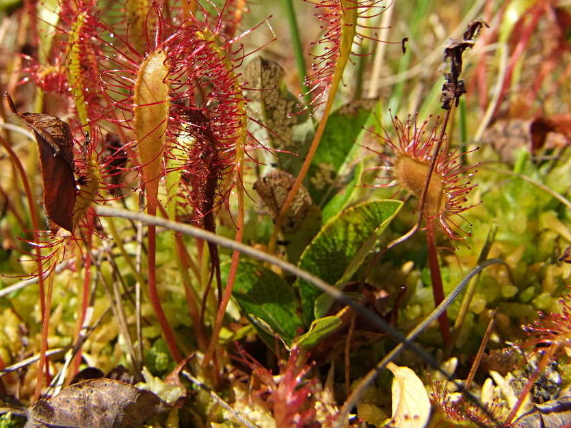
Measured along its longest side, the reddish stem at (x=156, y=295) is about 0.014 meters.
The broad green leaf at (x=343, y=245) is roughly 0.005 meters across.
